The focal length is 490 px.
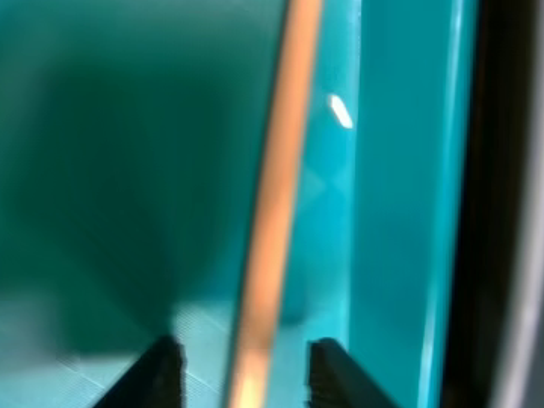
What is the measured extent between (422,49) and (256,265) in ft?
0.174

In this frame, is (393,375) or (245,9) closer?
(245,9)

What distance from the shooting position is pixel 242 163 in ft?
0.320

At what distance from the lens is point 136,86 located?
8.8 centimetres

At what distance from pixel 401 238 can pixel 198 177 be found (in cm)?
4.2

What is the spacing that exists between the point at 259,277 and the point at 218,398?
0.031 m

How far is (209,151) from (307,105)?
0.022 metres

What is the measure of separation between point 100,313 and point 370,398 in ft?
0.186

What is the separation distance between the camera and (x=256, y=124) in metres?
0.096

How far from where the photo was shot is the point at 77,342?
0.099 metres

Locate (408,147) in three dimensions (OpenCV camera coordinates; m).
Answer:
(0.026, -0.011, 0.095)

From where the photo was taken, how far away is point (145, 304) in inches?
3.97

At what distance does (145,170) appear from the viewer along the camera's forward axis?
93mm

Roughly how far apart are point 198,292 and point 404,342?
4.4cm

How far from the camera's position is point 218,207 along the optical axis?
99 millimetres

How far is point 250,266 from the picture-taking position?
10.5 cm

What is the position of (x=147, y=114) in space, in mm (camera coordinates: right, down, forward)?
(-23, -17, 90)

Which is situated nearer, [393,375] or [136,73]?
[136,73]

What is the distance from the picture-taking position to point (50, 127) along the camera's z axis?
0.086 metres

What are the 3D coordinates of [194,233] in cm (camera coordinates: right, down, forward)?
(-1.6, 0.6, 9.9)
